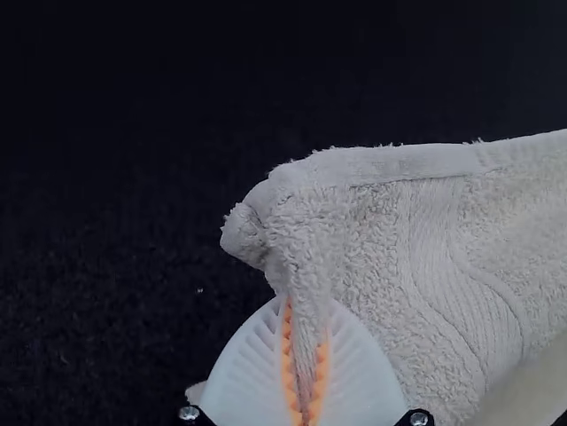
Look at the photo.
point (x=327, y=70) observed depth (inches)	12
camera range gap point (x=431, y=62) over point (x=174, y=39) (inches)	2
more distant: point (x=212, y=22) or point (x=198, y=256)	point (x=212, y=22)
